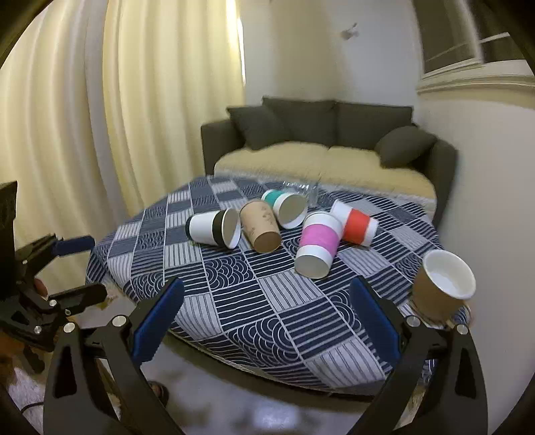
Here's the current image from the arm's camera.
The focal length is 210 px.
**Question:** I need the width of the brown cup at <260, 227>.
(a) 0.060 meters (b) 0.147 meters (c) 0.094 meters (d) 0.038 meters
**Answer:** a

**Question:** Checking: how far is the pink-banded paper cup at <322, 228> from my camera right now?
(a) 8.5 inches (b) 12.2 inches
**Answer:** b

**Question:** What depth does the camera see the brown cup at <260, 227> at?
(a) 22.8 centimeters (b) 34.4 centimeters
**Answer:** b

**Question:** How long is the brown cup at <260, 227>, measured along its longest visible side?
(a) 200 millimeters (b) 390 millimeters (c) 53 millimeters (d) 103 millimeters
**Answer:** d

